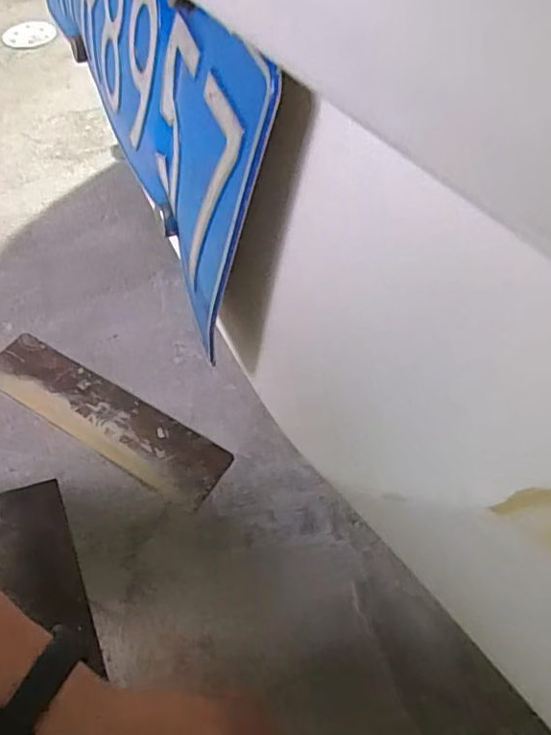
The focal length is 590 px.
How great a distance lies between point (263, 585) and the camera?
1.917ft

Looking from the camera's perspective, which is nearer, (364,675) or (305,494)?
(364,675)

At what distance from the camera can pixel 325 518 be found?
0.640 meters

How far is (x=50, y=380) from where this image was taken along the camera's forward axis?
2.307 feet

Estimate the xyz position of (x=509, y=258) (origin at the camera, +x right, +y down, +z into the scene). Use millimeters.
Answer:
(96, -45, 271)

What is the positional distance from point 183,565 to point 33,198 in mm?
658

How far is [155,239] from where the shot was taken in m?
0.864

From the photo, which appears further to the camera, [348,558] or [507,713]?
[348,558]

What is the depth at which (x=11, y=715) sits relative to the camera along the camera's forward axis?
23.8 cm

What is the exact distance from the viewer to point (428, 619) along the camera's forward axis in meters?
0.583

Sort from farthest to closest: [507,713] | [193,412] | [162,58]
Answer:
[193,412], [507,713], [162,58]

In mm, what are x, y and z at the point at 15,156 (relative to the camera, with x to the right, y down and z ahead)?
(-460, -370, 983)

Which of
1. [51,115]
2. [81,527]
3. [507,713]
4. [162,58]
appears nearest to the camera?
[162,58]

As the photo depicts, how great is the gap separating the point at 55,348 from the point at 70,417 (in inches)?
4.56

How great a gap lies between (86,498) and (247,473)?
0.599ft

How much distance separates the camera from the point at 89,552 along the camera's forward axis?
581 mm

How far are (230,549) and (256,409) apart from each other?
0.181 metres

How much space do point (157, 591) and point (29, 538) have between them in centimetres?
16.8

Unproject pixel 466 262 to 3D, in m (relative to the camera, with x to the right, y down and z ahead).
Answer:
(0.080, -0.045, 0.274)

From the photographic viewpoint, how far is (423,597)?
593mm

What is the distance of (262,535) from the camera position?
621mm

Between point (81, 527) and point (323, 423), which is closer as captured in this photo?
point (323, 423)

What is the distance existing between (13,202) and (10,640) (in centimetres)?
82.8
